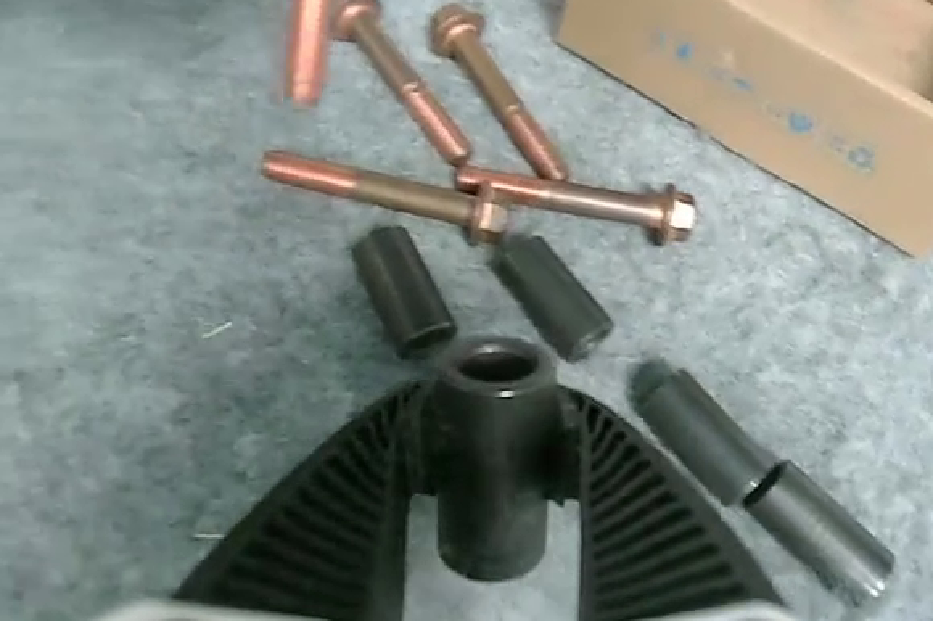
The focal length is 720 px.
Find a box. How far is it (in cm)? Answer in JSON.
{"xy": [774, 53], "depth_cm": 22.6}
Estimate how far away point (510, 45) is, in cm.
27.1
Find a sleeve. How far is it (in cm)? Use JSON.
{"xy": [489, 433], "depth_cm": 10.6}
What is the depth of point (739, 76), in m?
0.239
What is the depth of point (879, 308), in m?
0.239
